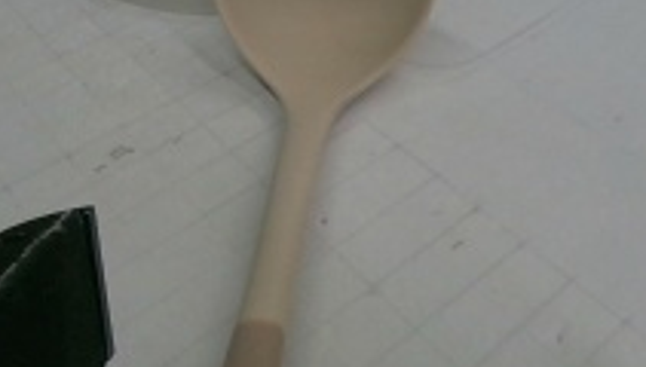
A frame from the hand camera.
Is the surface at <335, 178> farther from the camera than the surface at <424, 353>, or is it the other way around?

The surface at <335, 178>

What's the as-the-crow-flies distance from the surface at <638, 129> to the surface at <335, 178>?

11.4 centimetres

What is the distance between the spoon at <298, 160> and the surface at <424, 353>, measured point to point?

8.3 centimetres

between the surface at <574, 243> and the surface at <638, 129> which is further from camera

The surface at <638, 129>

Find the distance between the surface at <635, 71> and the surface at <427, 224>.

11.8 centimetres

